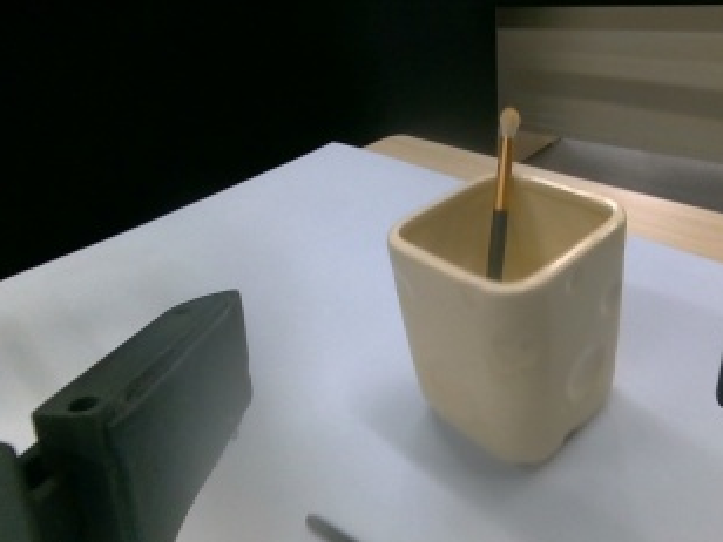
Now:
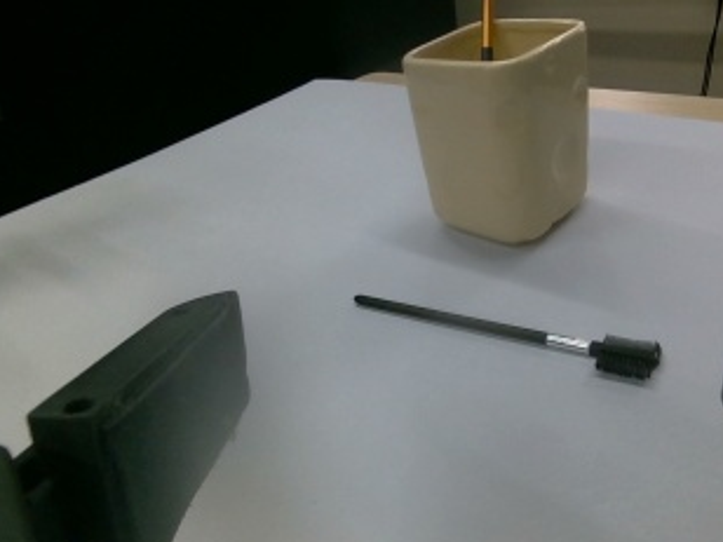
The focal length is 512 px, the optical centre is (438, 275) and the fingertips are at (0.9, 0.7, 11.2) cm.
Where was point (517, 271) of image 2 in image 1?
[515, 502]
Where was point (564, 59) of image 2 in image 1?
[590, 273]
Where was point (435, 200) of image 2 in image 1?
[423, 386]
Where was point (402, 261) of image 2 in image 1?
[375, 460]
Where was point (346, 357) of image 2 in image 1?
out of view
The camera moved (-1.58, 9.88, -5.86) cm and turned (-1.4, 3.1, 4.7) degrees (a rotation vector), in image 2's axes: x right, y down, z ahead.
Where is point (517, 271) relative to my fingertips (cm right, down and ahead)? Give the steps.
In image 1: (515, 502)
Lens distortion: small
Without the rotation = (515, 502) rotated by (1.4, -3.1, -4.7) degrees = (504, 480)
Parallax in y = 480 − 271 = 209 px
Pixels from centre = 480 − 275 = 205 px
Depth = (focal length × move down − pixels from centre × move ahead) / parallax = (512 × 9.88 − 205 × (-5.86)) / 209 = (5058.56 − (-1201.3)) / 209 = 6259.86 / 209 = 30.0 cm
Right of the camera = (x − centre x) × depth / focal length = (517 − 438) × 30.0 / 512 = 4.6 cm
Down from the camera = (y − centre y) × depth / focal length = (271 − 275) × 30.0 / 512 = -0.2 cm
From the fingertips = (right, down, depth) − fingertips = (4.6, -0.2, 30.0) − (0.9, 0.7, 11.2) = (3.7, -0.9, 18.8) cm
Between the fingers? no
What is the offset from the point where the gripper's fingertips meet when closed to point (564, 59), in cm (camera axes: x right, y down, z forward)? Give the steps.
In image 1: (590, 273)
Lens distortion: small
Without the rotation = (590, 273) rotated by (1.4, -3.1, -4.7) degrees = (559, 249)
Parallax in y = 249 − 59 = 190 px
Pixels from centre = 249 − 275 = -26 px
Depth = (focal length × move down − pixels from centre × move ahead) / parallax = (512 × 9.88 − (-26) × (-5.86)) / 190 = (5058.56 − 152.36) / 190 = 4906.2 / 190 = 25.8 cm
Right of the camera = (x − centre x) × depth / focal length = (564 − 438) × 25.8 / 512 = 6.3 cm
Down from the camera = (y − centre y) × depth / focal length = (59 − 275) × 25.8 / 512 = -10.9 cm
From the fingertips = (right, down, depth) − fingertips = (6.3, -10.9, 25.8) − (0.9, 0.7, 11.2) = (5.4, -11.6, 14.6) cm
Between the fingers? no
